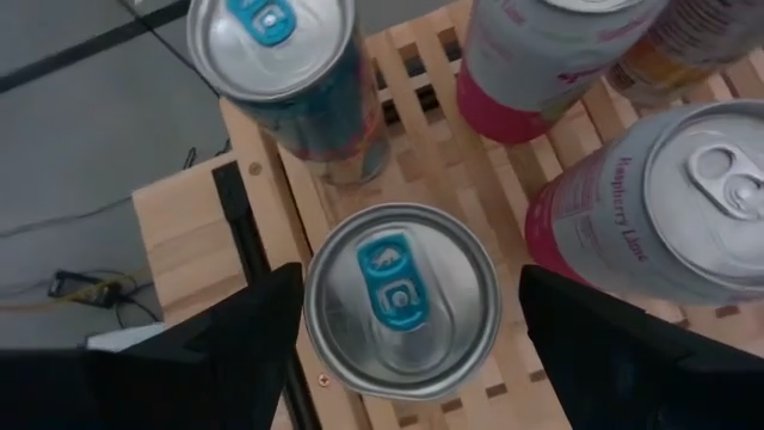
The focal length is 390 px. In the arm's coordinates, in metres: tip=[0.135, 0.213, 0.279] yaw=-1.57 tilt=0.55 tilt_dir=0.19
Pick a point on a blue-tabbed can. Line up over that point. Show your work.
Blue-tabbed can: pixel (402, 300)
Where the gripper would land: (420, 286)
Gap right in the picture ≈ -0.004 m
Gap up in the picture ≈ -0.004 m
Picture right, in the arm's axes = (cos(yaw), sin(yaw)) = (cos(-1.57), sin(-1.57)) = (0.001, -1.000)
Picture up, in the arm's axes = (-sin(yaw), cos(yaw)) = (1.000, 0.001)
Move = gap right * picture right + gap up * picture up = -0.004 * (0.001, -1.000) + (-0.004) * (1.000, 0.001) = (-0.004, 0.004) m
New position = tip + move = (0.135, 0.213) + (-0.004, 0.004) = (0.131, 0.217) m
Distance to move = sqrt((-0.004)^2 + 0.004^2) = 0.006 m
Already lined up (within 0.02 m)? 0.006 < 0.02, so yes
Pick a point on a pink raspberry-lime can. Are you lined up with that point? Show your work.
Pink raspberry-lime can: pixel (669, 203)
Where the gripper would land: (420, 286)
Gap right in the picture ≈ 0.073 m
Gap up in the picture ≈ 0.024 m
Picture right, in the arm's axes = (cos(yaw), sin(yaw)) = (cos(-1.57), sin(-1.57)) = (0.001, -1.000)
Picture up, in the arm's axes = (-sin(yaw), cos(yaw)) = (1.000, 0.001)
Move = gap right * picture right + gap up * picture up = 0.073 * (0.001, -1.000) + 0.024 * (1.000, 0.001) = (0.024, -0.073) m
New position = tip + move = (0.135, 0.213) + (0.024, -0.073) = (0.159, 0.140) m
Distance to move = sqrt(0.024^2 + (-0.073)^2) = 0.077 m
Lined up (within 0.02 m)? 0.077 >= 0.02, so no
